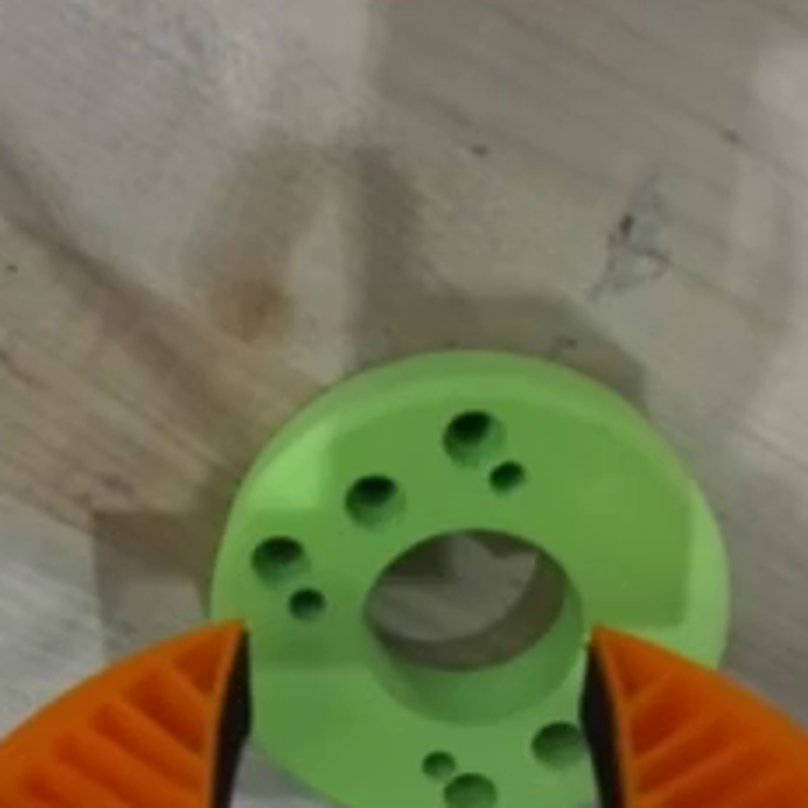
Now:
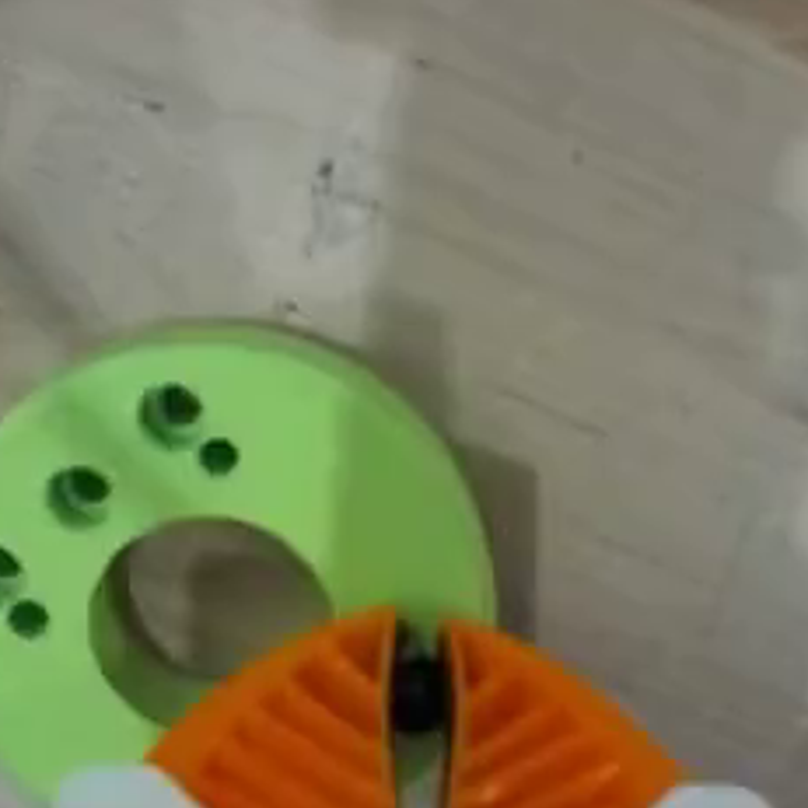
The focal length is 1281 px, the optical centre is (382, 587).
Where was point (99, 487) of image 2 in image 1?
[385, 492]
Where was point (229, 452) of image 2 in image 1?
[517, 474]
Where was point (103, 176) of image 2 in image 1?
[420, 207]
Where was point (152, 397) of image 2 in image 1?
[455, 419]
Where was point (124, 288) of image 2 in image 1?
[420, 310]
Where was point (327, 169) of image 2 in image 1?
[626, 223]
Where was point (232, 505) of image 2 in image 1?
[512, 521]
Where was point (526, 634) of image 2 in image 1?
[725, 653]
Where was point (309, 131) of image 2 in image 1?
[617, 187]
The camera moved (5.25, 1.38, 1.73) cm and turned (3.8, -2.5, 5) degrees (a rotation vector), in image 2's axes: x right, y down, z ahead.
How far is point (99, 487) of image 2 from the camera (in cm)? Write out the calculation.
In image 1: (385, 492)
Lens distortion: small
With the camera's turn undone = (385, 492) rotated by (-3.8, 2.5, -5) degrees = (436, 575)
Disparity in x = 436 − 99 = 337 px
Pixels from centre = 436 − 382 = 54 px
Depth = (focal length × move right − pixels from centre × move ahead) / disparity = (1281 × 5.25 − 54 × 1.73) / 337 = (6725.25 − 93.42) / 337 = 6631.83 / 337 = 19.7 cm
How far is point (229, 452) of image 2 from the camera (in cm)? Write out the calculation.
In image 1: (517, 474)
Lens distortion: small
With the camera's turn undone = (517, 474) rotated by (-3.8, 2.5, -5) degrees = (566, 545)
Disparity in x = 566 − 229 = 337 px
Pixels from centre = 566 − 382 = 184 px
Depth = (focal length × move right − pixels from centre × move ahead) / disparity = (1281 × 5.25 − 184 × 1.73) / 337 = (6725.25 − 318.32) / 337 = 6406.93 / 337 = 19.0 cm
